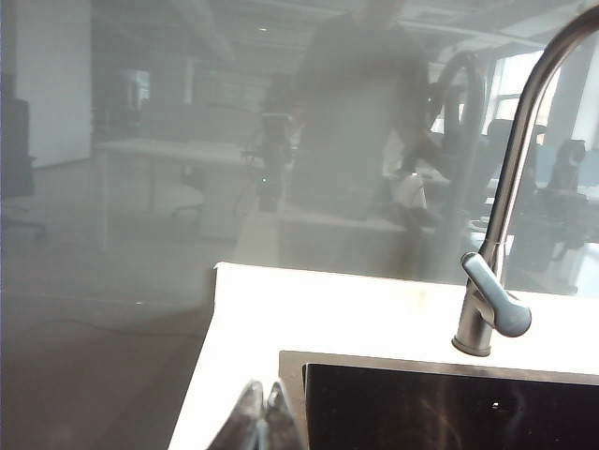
Along the gripper's pointing direction, the faucet seen at 489,308 lies ahead of the fingertips by 312 millimeters.
To center on the faucet seen at 489,308, the arm must translate right.
